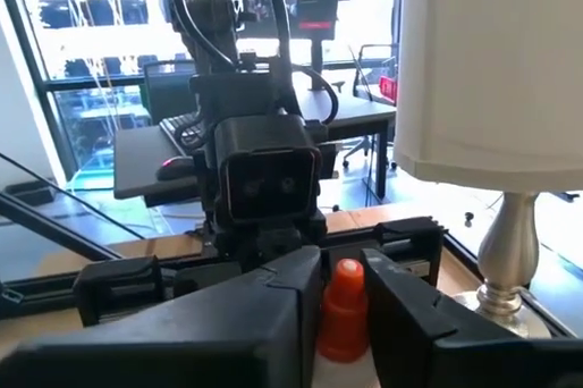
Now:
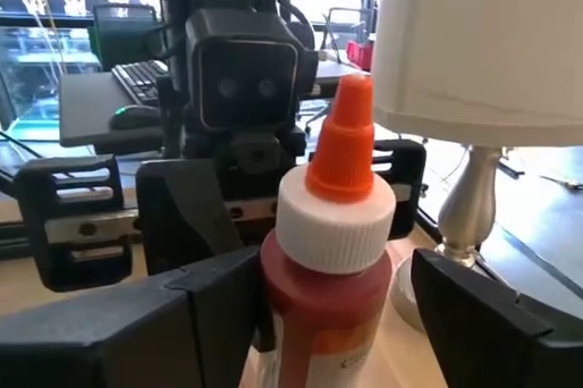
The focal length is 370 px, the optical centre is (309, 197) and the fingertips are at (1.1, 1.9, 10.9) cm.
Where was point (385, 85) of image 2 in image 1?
[410, 135]
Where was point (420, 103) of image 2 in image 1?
[444, 153]
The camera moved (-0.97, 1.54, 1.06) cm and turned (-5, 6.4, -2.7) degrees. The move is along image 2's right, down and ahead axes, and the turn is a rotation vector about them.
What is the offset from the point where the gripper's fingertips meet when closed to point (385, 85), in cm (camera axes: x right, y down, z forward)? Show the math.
Match in image 1: (410, 135)
Lens distortion: small
Without the rotation = (410, 135) rotated by (5, -6.4, 2.7) degrees = (372, 107)
Disparity in y = 107 − 85 = 22 px
Pixels from centre = 107 − 197 = -90 px
Depth = (focal length × move down − pixels from centre × move ahead) / disparity = (370 × 1.54 − (-90) × 1.06) / 22 = (569.8 − (-95.4)) / 22 = 665.2 / 22 = 30.2 cm
Right of the camera = (x − centre x) × depth / focal length = (385 − 309) × 30.2 / 370 = 6.2 cm
Down from the camera = (y − centre y) × depth / focal length = (85 − 197) × 30.2 / 370 = -9.1 cm
Offset = (right, down, depth) − fingertips = (6.2, -9.1, 30.2) − (1.1, 1.9, 10.9) = (5.1, -11.0, 19.3) cm
Is that point where the fingertips would close? no
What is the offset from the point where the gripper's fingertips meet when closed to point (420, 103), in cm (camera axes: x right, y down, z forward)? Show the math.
Match in image 1: (444, 153)
Lens distortion: small
Without the rotation = (444, 153) rotated by (5, -6.4, 2.7) degrees = (403, 127)
Disparity in y = 127 − 103 = 24 px
Pixels from centre = 127 − 197 = -70 px
Depth = (focal length × move down − pixels from centre × move ahead) / disparity = (370 × 1.54 − (-70) × 1.06) / 24 = (569.8 − (-74.2)) / 24 = 644 / 24 = 26.8 cm
Right of the camera = (x − centre x) × depth / focal length = (420 − 309) × 26.8 / 370 = 8.0 cm
Down from the camera = (y − centre y) × depth / focal length = (103 − 197) × 26.8 / 370 = -6.8 cm
Offset = (right, down, depth) − fingertips = (8.0, -6.8, 26.8) − (1.1, 1.9, 10.9) = (6.9, -8.7, 15.9) cm
Is that point where the fingertips would close? no
